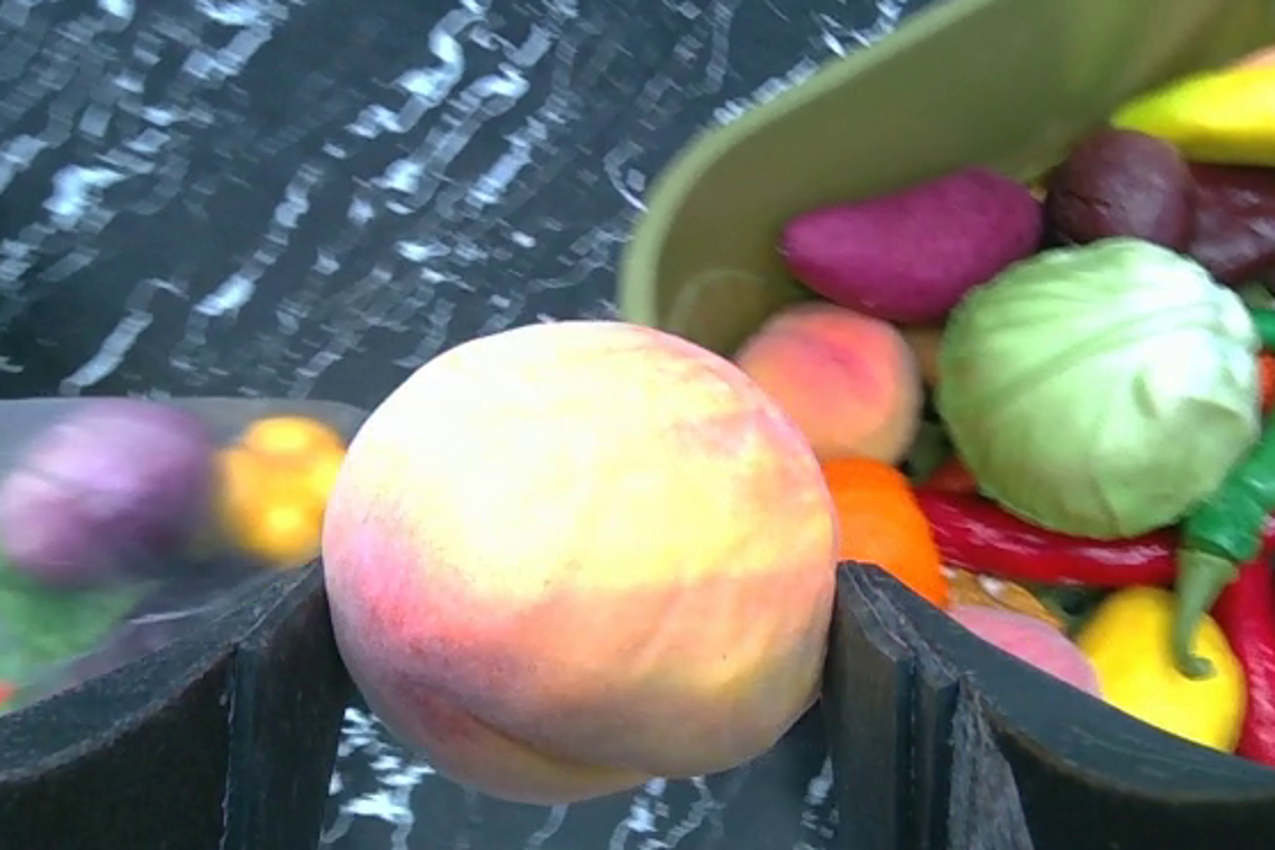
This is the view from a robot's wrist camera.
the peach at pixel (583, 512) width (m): 0.065
